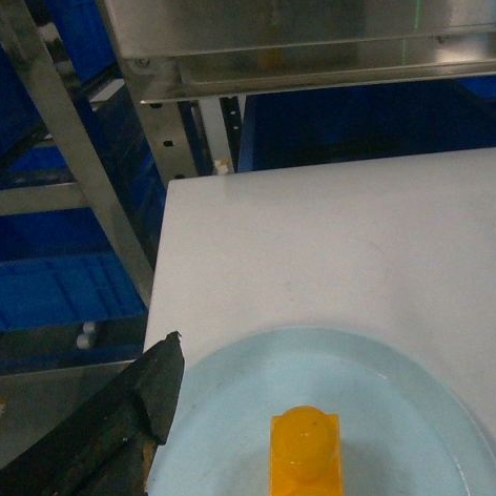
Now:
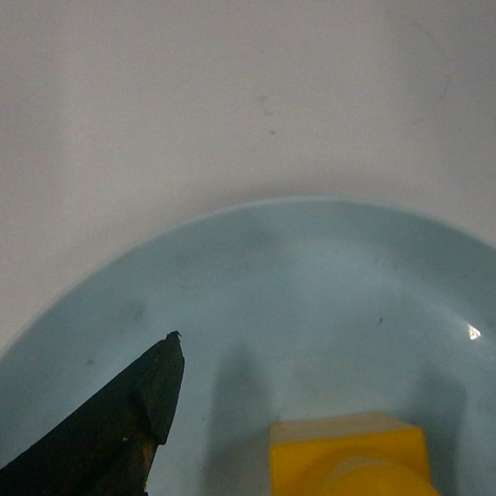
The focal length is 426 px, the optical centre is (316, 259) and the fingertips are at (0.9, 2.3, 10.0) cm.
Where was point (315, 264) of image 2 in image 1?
[304, 363]
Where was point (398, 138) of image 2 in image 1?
[359, 299]
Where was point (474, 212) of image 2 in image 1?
[400, 337]
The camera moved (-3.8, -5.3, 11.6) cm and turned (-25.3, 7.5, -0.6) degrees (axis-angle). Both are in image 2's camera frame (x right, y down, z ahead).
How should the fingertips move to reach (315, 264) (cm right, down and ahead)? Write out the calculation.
Same point in image 1: (304, 363)
Lens distortion: small
With the camera's turn undone = (304, 363) rotated by (25.3, -7.5, 0.6) degrees = (247, 171)
Disparity in y = 171 - 264 = -93 px
Pixels from centre = 171 - 259 = -88 px
Depth = (focal length × move down - pixels from centre × move ahead) / disparity = (426 × (-5.3) - (-88) × 11.6) / (-93) = (-2257.8 - (-1020.8)) / (-93) = -1237 / (-93) = 13.3 cm
Right of the camera = (x - centre x) × depth / focal length = (315 - 316) × 13.3 / 426 = 0.0 cm
Down from the camera = (y - centre y) × depth / focal length = (264 - 259) × 13.3 / 426 = 0.2 cm
From the fingertips = (right, down, depth) - fingertips = (0.0, 0.2, 13.3) - (0.9, 2.3, 10.0) = (-0.9, -2.1, 3.3) cm
Would closing now pinch that exact spot? no
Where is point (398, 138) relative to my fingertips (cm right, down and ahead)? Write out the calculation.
Same point in image 1: (359, 299)
Lens distortion: small
With the camera's turn undone = (359, 299) rotated by (25.3, -7.5, 0.6) degrees = (304, 105)
Disparity in x = 304 - 398 = -94 px
Pixels from centre = 304 - 316 = -12 px
Depth = (focal length × move right - pixels from centre × move ahead) / disparity = (426 × (-3.8) - (-12) × 11.6) / (-94) = (-1618.8 - (-139.2)) / (-94) = -1479.6 / (-94) = 15.7 cm
Right of the camera = (x - centre x) × depth / focal length = (398 - 316) × 15.7 / 426 = 3.0 cm
Down from the camera = (y - centre y) × depth / focal length = (138 - 259) × 15.7 / 426 = -4.5 cm
From the fingertips = (right, down, depth) - fingertips = (3.0, -4.5, 15.7) - (0.9, 2.3, 10.0) = (2.1, -6.8, 5.7) cm
Would closing now pinch that exact spot? no
